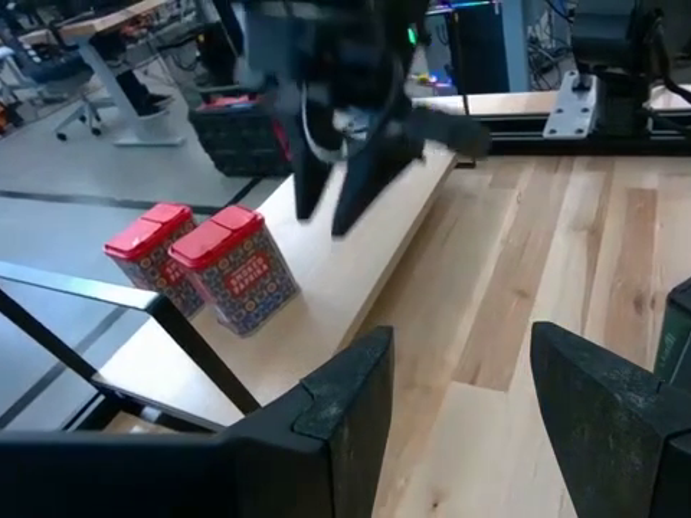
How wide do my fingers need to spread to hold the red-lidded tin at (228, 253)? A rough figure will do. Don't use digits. six centimetres
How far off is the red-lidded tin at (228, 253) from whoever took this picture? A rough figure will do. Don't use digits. thirty-four centimetres
